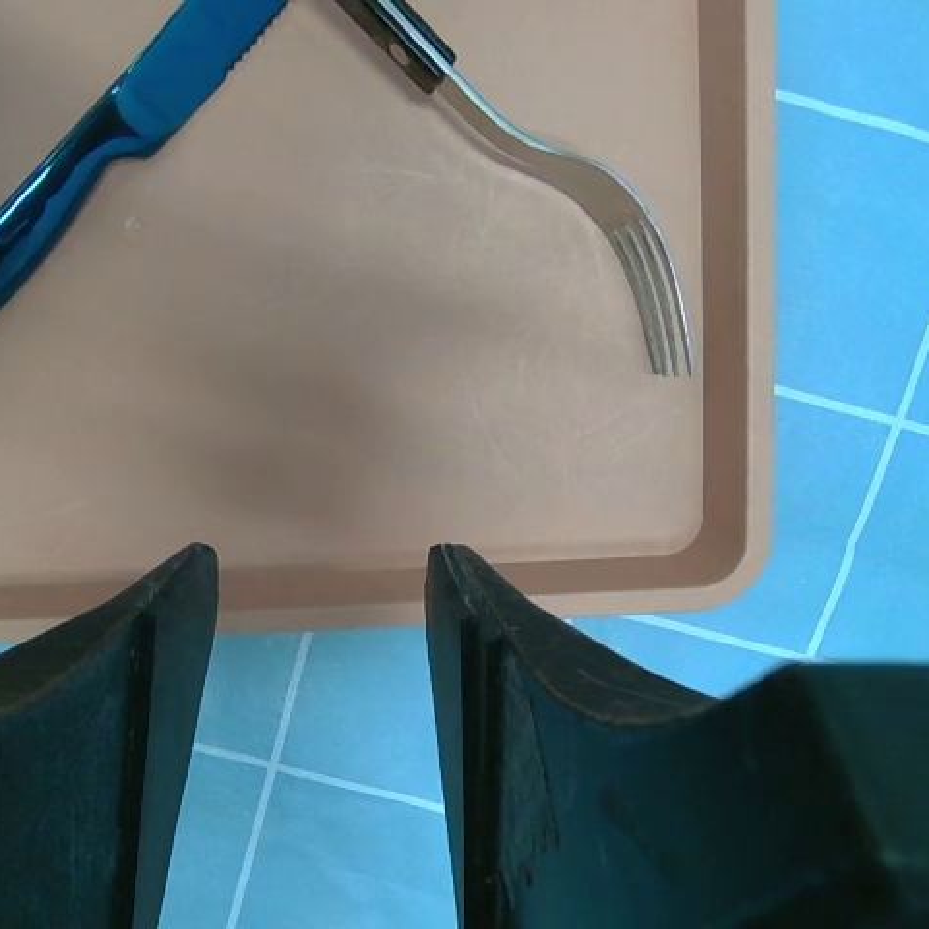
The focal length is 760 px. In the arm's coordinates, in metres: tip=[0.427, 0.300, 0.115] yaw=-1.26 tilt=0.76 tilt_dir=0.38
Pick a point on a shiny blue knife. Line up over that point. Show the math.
Shiny blue knife: pixel (208, 37)
Where the gripper would land: (342, 495)
Offset right in the image ≈ -0.036 m
Offset up in the image ≈ 0.124 m
Image right, in the arm's axes = (cos(yaw), sin(yaw)) = (cos(-1.26), sin(-1.26)) = (0.306, -0.952)
Image up, in the arm's axes = (-sin(yaw), cos(yaw)) = (0.952, 0.306)
Move = offset right × image right + offset up × image up = -0.036 × (0.306, -0.952) + 0.124 × (0.952, 0.306) = (0.107, 0.072) m
Goal = tip + move = (0.427, 0.300) + (0.107, 0.072) = (0.534, 0.372) m
Length of the move = √(0.107² + 0.072²) = 0.129 m
Lined up to begin with (within 0.02 m)? 0.129 ≥ 0.02, so no
